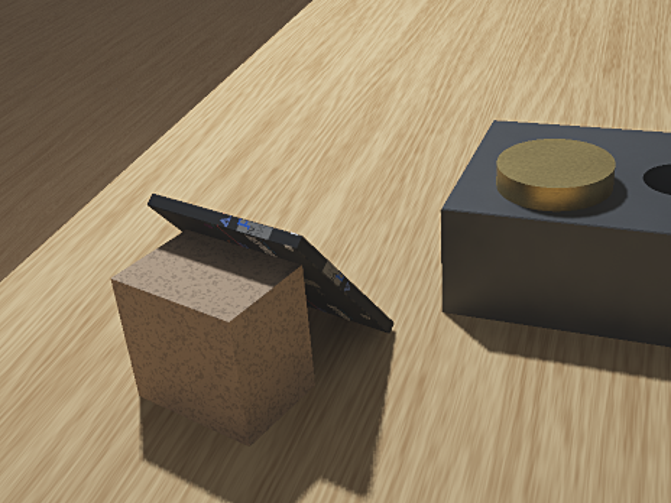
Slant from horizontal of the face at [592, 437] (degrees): 0
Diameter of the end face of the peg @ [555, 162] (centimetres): 4.8
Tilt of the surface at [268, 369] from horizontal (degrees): 90
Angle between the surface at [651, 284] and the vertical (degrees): 0
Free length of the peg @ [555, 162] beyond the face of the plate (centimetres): 1.0
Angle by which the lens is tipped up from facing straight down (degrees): 60
